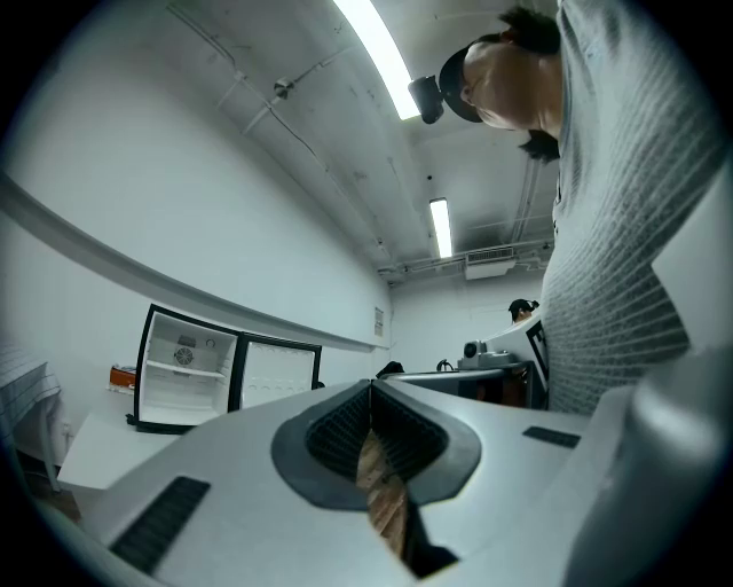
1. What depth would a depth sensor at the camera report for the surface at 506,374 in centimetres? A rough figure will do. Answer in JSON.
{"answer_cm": 12}
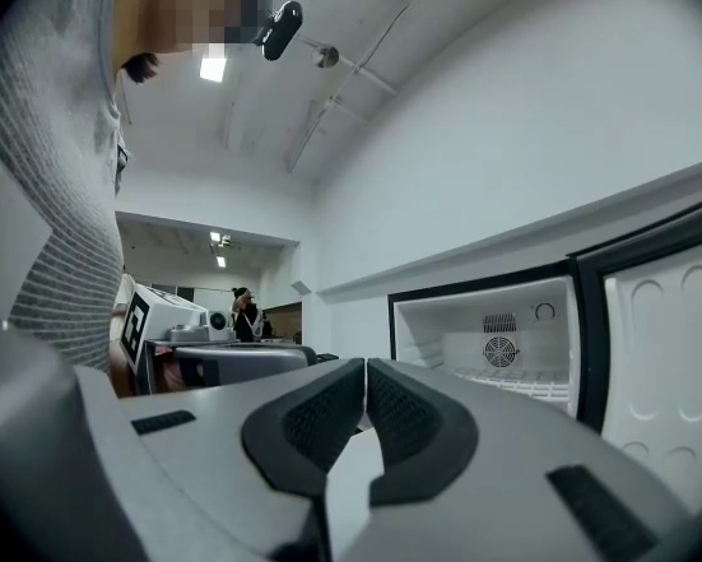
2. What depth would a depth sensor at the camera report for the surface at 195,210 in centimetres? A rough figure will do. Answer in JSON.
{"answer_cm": 182}
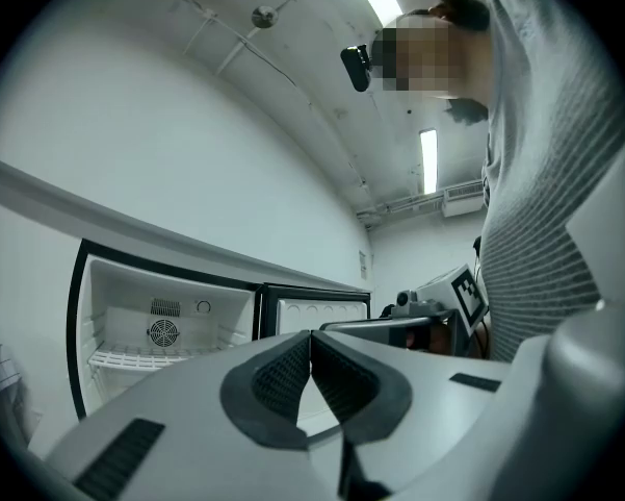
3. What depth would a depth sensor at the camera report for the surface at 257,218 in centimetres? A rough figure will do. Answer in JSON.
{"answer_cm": 112}
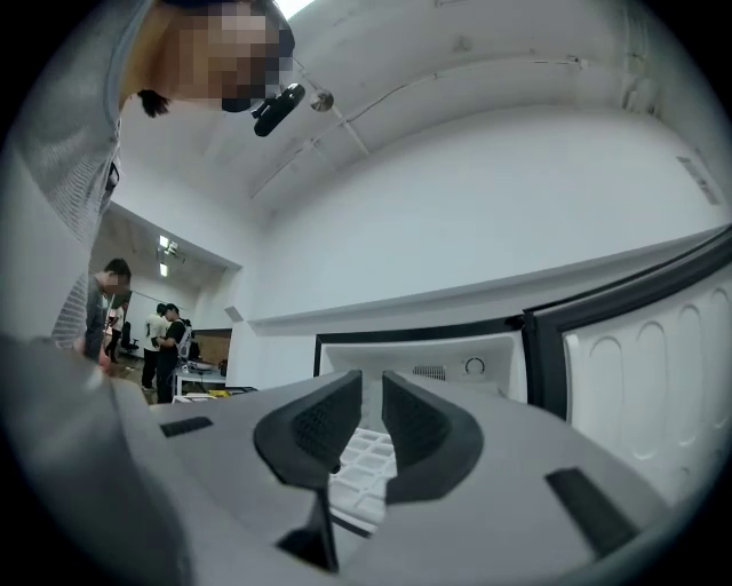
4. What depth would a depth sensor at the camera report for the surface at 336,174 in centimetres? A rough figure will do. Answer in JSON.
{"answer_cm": 180}
